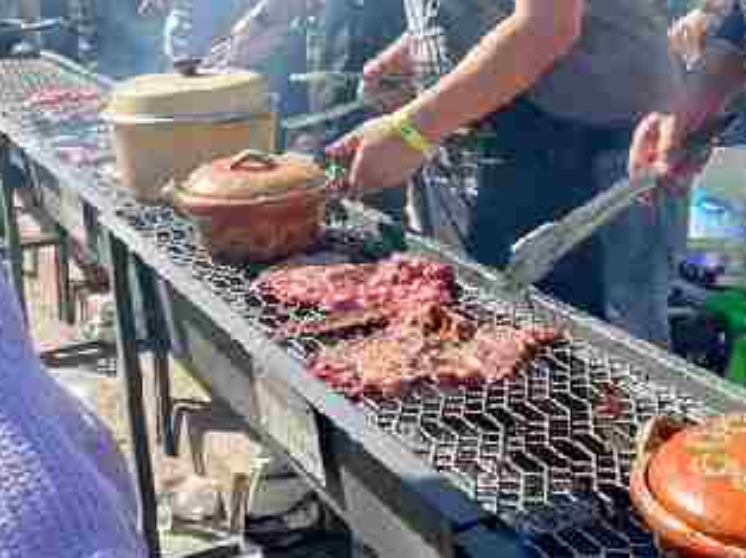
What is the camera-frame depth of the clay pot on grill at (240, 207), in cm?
247.5
